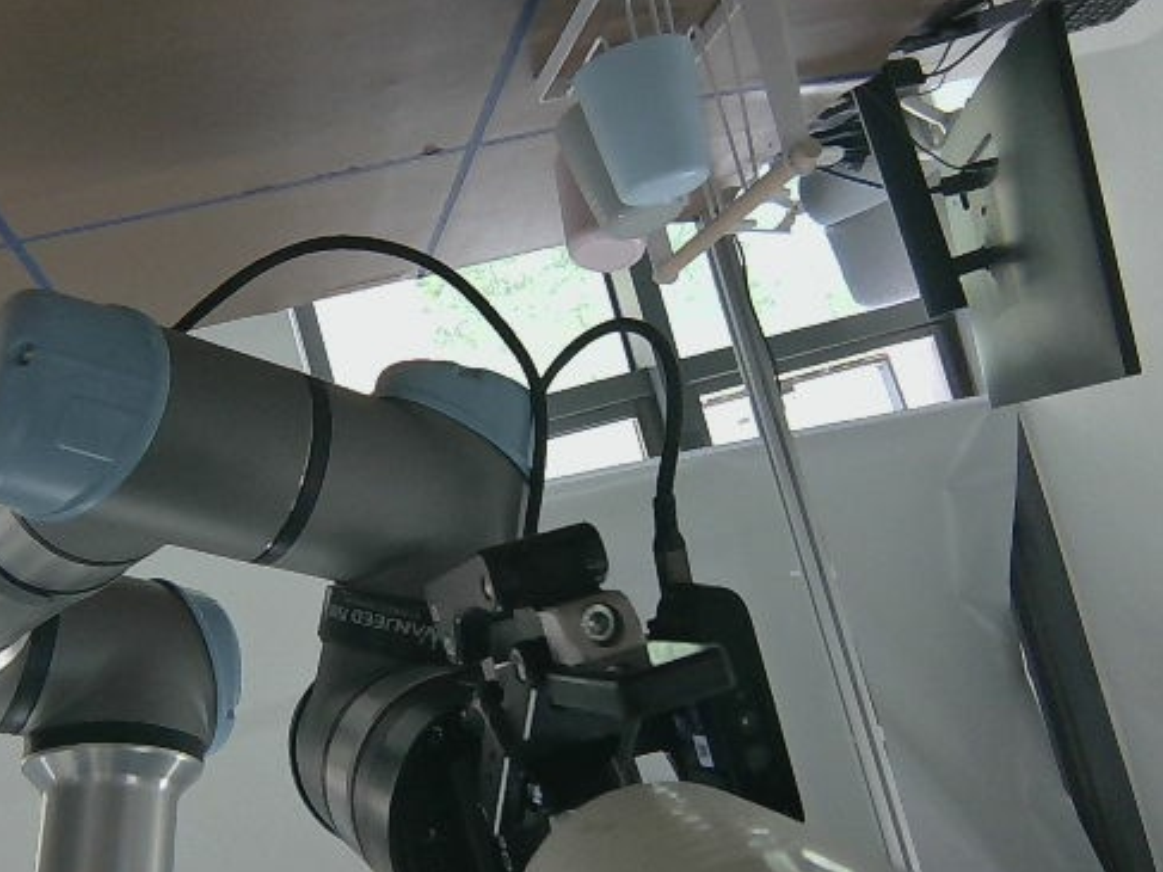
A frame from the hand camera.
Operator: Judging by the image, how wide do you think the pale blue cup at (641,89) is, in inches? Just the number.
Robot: 2.7
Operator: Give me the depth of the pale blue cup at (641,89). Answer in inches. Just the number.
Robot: 26.1
